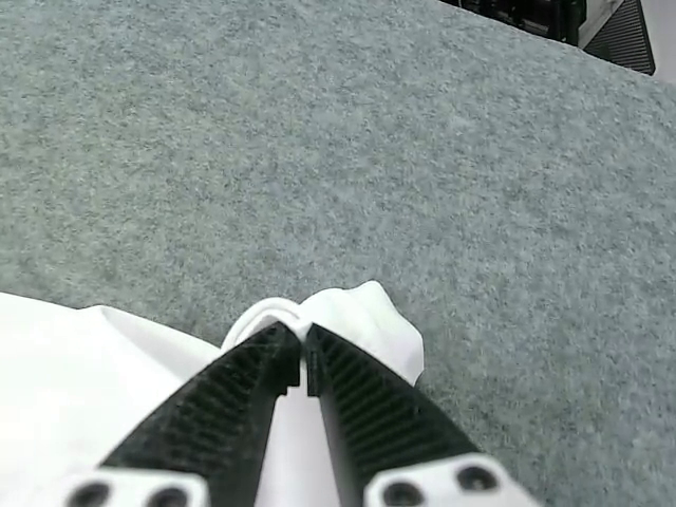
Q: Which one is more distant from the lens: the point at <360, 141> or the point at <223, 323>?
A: The point at <360, 141>.
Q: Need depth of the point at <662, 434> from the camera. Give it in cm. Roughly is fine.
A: Around 21cm.
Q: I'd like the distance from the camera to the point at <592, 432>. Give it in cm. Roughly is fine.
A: Around 21cm.
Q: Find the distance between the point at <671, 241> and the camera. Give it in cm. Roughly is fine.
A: Around 25cm.
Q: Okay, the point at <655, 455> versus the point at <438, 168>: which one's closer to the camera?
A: The point at <655, 455>.
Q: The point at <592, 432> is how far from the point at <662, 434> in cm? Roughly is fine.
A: Around 3cm.
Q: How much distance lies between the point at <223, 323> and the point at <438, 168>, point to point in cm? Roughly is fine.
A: Around 14cm.
